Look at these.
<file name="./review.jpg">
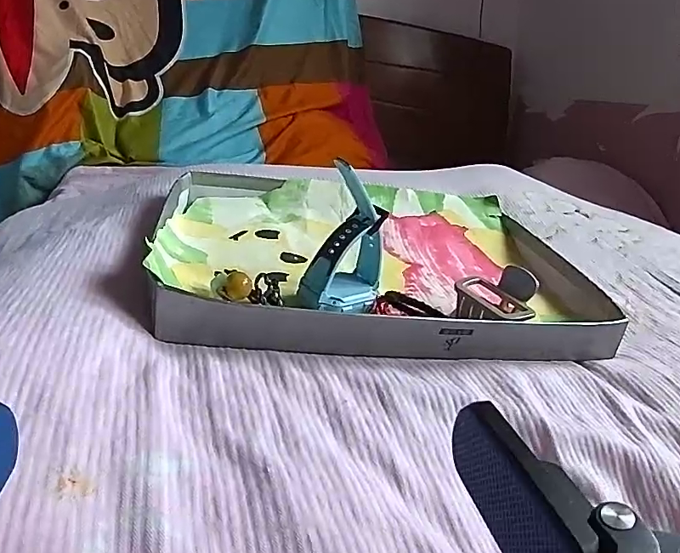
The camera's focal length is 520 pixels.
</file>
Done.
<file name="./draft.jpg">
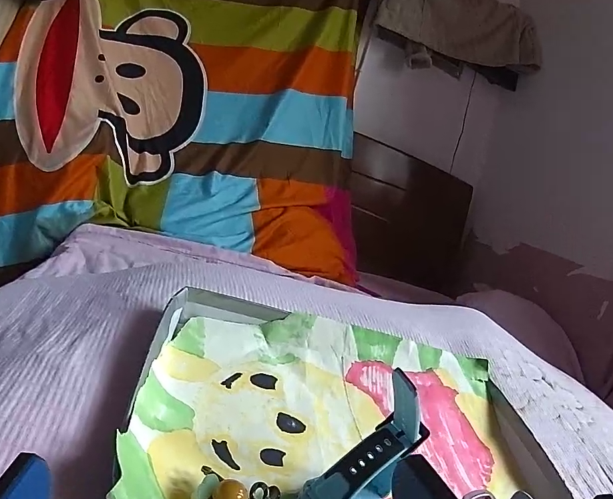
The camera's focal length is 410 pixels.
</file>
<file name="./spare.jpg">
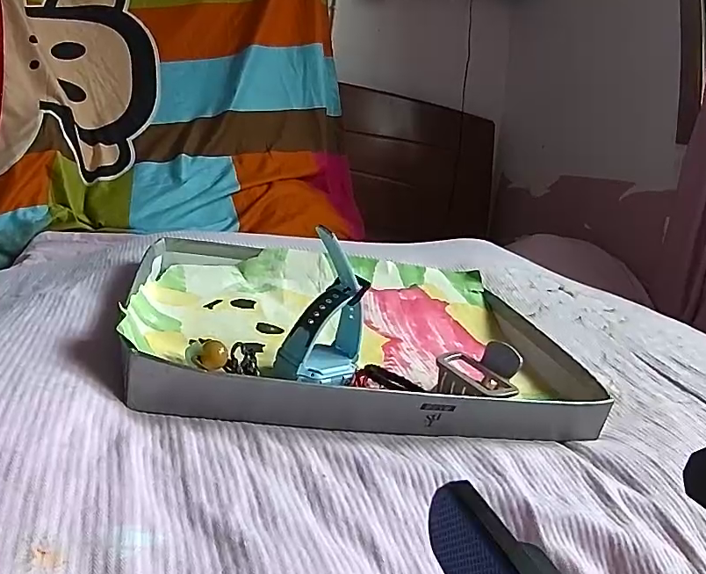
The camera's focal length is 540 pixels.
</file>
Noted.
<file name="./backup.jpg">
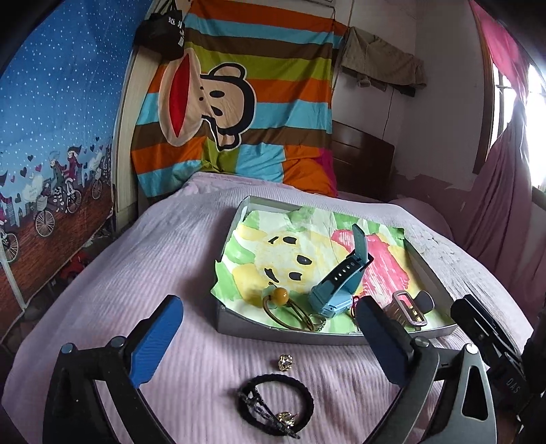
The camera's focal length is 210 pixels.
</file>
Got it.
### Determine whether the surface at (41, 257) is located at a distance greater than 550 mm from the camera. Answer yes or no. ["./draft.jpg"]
yes

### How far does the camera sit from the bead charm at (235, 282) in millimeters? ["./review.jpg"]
320 mm

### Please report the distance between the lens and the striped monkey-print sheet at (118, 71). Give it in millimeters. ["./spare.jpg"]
1352 mm

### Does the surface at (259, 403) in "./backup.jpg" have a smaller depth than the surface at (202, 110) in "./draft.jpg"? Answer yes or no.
yes

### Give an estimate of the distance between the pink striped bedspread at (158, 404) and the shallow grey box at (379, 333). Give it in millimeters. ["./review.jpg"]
135 mm

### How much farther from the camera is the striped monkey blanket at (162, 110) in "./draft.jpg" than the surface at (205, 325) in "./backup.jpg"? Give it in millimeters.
1101 mm

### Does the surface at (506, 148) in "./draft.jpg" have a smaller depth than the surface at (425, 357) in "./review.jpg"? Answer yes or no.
no

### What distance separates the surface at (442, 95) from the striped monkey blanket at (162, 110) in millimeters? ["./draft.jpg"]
1180 mm

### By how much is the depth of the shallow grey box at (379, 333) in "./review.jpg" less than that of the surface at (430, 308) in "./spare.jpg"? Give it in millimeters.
224 mm

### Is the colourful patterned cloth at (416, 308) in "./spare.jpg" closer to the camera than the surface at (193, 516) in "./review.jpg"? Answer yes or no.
no

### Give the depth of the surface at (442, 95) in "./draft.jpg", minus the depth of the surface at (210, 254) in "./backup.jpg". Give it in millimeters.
1466 mm

